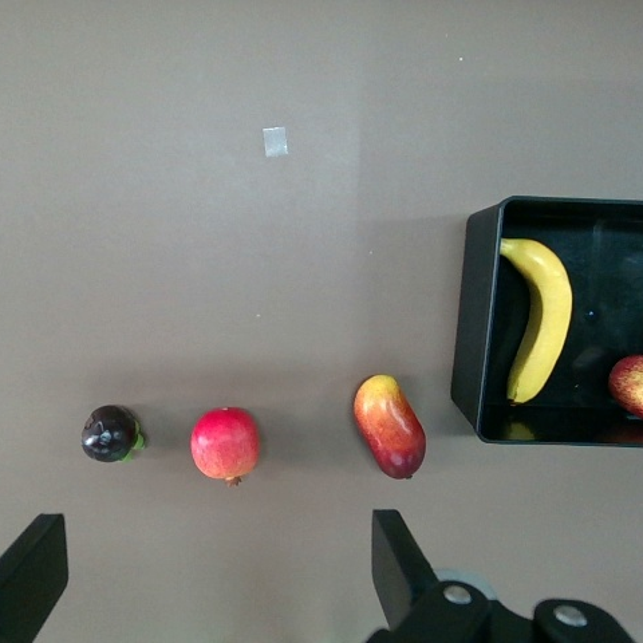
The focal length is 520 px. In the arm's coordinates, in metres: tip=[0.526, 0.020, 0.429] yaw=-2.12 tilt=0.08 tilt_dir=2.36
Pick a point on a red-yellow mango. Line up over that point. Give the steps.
Red-yellow mango: at (390, 425)
Going straight down, the gripper lands at: (252, 318)
Offset right in the image: about 0.148 m
Offset up in the image: about -0.111 m
Image right, in the arm's axes = (cos(yaw), sin(yaw)) = (cos(-2.12), sin(-2.12)) = (-0.522, -0.853)
Image up, in the arm's axes = (-sin(yaw), cos(yaw)) = (0.853, -0.522)
Move = offset right * image right + offset up * image up = 0.148 * (-0.522, -0.853) + (-0.111) * (0.853, -0.522) = (-0.172, -0.068) m
New position = tip + move = (0.526, 0.020) + (-0.172, -0.068) = (0.354, -0.048) m
Length of the move = sqrt((-0.172)^2 + (-0.068)^2) = 0.185 m
Lined up before moving (within 0.02 m)? 0.185 >= 0.02, so no
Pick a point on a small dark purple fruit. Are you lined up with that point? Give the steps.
Small dark purple fruit: at (109, 433)
Going straight down, the gripper lands at: (252, 318)
Offset right in the image: about -0.156 m
Offset up in the image: about -0.113 m
Image right, in the arm's axes = (cos(yaw), sin(yaw)) = (cos(-2.12), sin(-2.12)) = (-0.522, -0.853)
Image up, in the arm's axes = (-sin(yaw), cos(yaw)) = (0.853, -0.522)
Move = offset right * image right + offset up * image up = -0.156 * (-0.522, -0.853) + (-0.113) * (0.853, -0.522) = (-0.015, 0.192) m
New position = tip + move = (0.526, 0.020) + (-0.015, 0.192) = (0.511, 0.212) m
Length of the move = sqrt((-0.015)^2 + 0.192^2) = 0.193 m
Lined up (within 0.02 m)? 0.193 >= 0.02, so no
